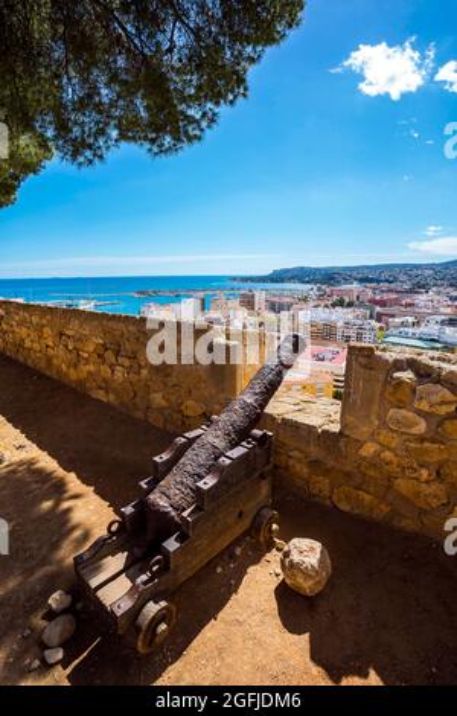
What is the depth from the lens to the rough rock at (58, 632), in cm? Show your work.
Edges: (42, 642), (75, 619)
Physical size across the line of sight: about 23.4 cm
Apparent size = sqrt((75 - 42)^2 + (642 - 619)^2) = 40 px
Focal length: about 340 px
Depth = focal length * physical size / apparent size = 340 * 23.4 / 40 = 198.9 cm
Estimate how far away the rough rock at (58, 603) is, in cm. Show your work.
Edges: (47, 601), (72, 601)
Physical size across the line of sight: about 15.7 cm
Apparent size = 72 - 47 = 25 px
Depth = focal length * physical size / apparent size = 340 * 15.7 / 25 = 213.5 cm
